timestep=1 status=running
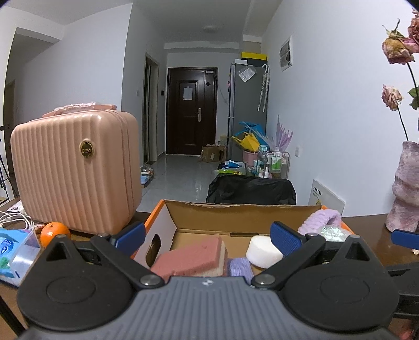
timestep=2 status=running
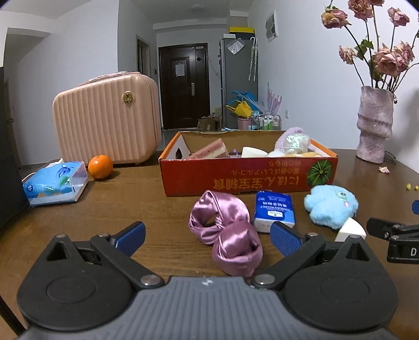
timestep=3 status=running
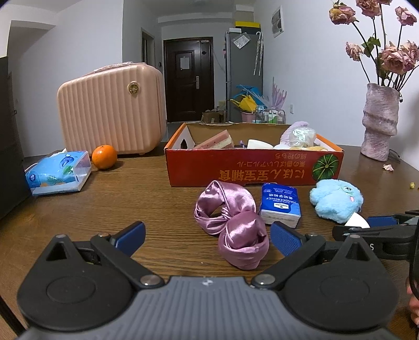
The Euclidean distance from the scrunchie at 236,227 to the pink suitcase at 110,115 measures 426 mm.
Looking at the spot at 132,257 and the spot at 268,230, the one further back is the spot at 268,230.
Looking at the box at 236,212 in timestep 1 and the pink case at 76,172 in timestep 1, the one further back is the box.
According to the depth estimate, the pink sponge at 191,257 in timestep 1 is 221 mm from the camera.
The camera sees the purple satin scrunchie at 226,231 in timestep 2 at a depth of 183 mm.
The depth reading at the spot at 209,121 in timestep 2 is 4175 mm.
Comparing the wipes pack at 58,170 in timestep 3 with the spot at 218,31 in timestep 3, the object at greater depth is the spot at 218,31 in timestep 3.
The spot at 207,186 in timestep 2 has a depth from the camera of 334 mm.
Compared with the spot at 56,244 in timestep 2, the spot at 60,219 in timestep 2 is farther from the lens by 202 mm.
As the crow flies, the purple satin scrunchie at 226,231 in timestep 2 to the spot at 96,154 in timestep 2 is 445 mm.
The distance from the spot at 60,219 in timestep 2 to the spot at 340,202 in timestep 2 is 463 mm.
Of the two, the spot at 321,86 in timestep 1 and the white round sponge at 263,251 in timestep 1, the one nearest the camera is the white round sponge at 263,251 in timestep 1.
